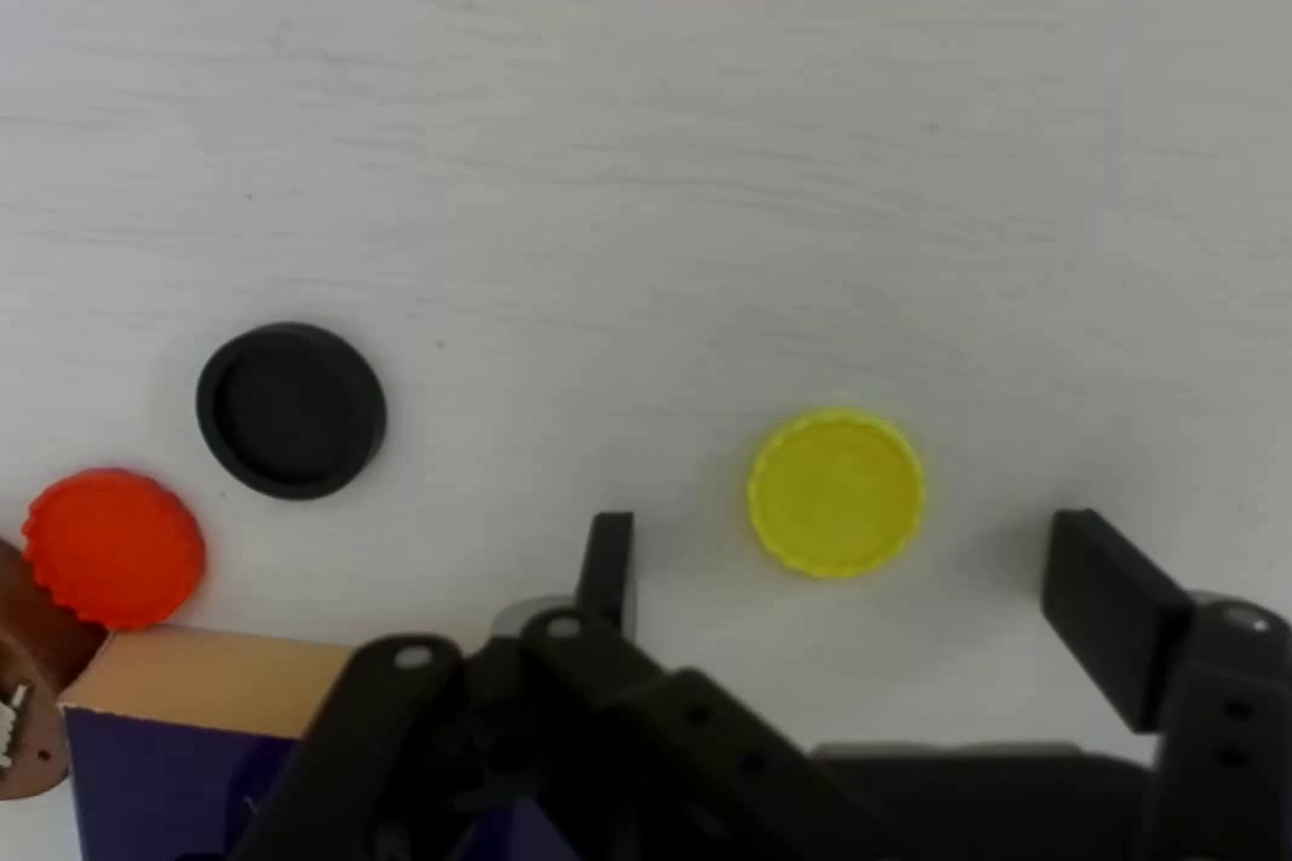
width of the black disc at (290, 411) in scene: 33 mm
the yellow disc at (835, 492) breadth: 32 mm
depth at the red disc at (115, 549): 171 mm
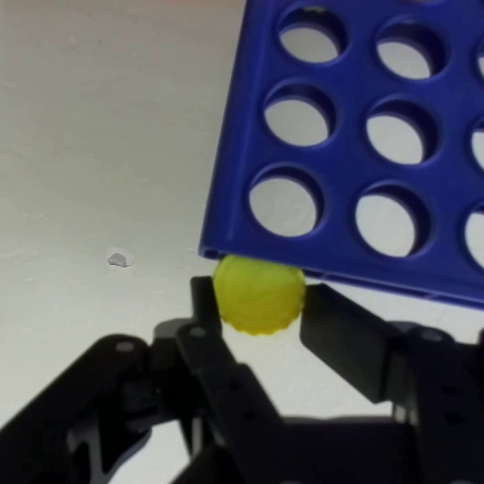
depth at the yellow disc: 161 mm
